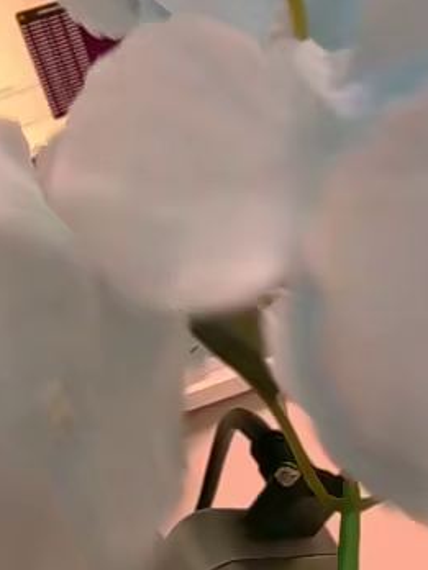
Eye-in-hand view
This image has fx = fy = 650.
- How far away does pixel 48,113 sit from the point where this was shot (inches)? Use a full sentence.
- Pixel 48,113 is at a depth of 73.4 in.
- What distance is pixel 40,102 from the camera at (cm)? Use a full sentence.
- The range from the camera to pixel 40,102 is 184.5 cm.
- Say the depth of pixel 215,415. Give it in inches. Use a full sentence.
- The camera is separated from pixel 215,415 by 25.2 in.
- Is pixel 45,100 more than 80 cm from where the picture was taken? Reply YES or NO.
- YES
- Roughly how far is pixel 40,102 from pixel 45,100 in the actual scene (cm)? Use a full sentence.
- Taking depth into account, pixel 40,102 and pixel 45,100 are 1.5 cm apart.
